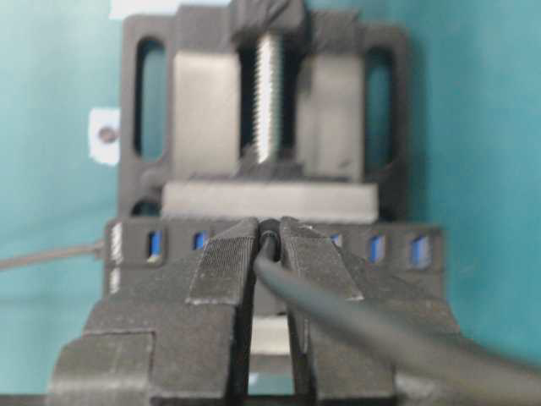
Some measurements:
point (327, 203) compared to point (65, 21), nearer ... Point (327, 203)
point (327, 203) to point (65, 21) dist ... 181 millimetres
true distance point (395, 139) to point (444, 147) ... 32 millimetres
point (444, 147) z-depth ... 320 millimetres
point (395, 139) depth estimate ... 311 millimetres
